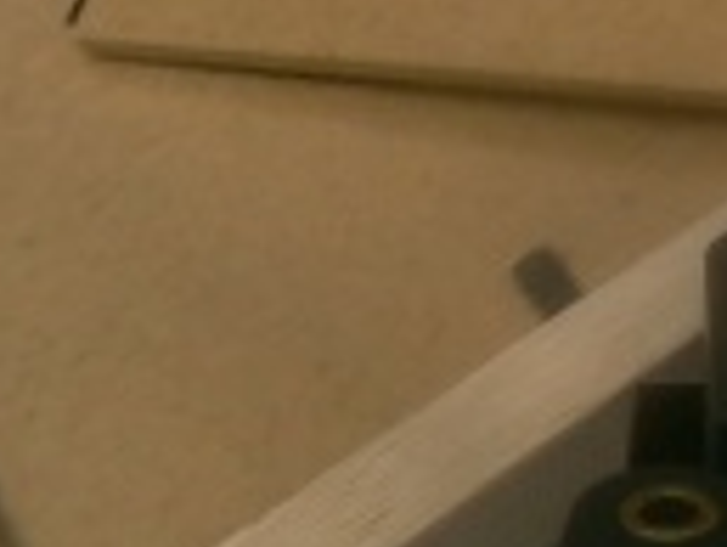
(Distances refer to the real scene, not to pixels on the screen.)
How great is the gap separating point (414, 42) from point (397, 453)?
43 mm

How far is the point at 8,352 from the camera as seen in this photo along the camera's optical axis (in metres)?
0.11

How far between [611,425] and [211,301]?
0.04m

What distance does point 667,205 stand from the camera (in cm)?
10.5

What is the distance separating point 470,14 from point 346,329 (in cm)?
3.5

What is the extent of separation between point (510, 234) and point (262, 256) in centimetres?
2.2

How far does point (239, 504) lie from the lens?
0.329 feet

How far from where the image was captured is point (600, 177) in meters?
0.11

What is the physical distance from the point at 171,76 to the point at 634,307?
5.7 cm

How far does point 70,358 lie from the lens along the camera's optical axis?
0.11 meters

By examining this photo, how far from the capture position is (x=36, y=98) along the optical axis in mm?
132

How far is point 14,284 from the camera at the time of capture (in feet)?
0.38

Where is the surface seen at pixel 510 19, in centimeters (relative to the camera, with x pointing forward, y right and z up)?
(11.7, 1.4, 2.4)

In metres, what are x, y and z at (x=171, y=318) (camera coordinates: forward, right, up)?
(0.110, -0.015, -0.004)

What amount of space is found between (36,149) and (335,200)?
0.03m

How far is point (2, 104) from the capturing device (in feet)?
0.43

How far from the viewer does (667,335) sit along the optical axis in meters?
0.09

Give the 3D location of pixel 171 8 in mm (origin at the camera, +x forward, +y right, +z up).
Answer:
(131, -18, 26)
